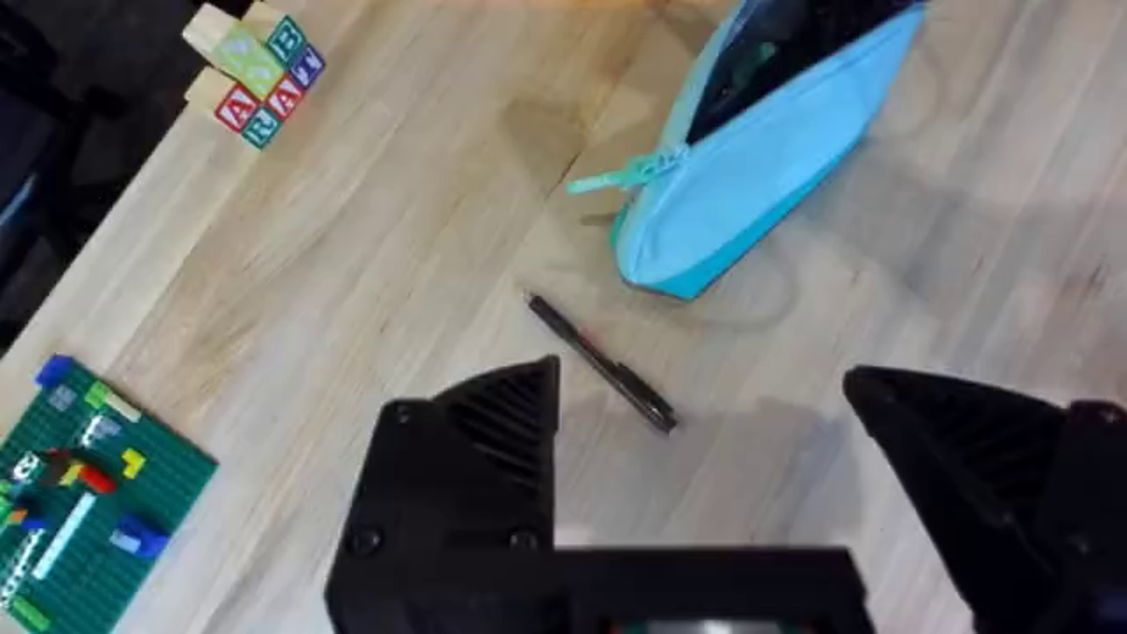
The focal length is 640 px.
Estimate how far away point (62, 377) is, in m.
0.482
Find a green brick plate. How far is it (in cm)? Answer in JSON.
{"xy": [88, 485], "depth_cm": 45.1}
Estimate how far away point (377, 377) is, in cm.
45.2
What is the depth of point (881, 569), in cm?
37.9
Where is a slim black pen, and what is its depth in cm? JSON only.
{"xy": [601, 360], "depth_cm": 42.7}
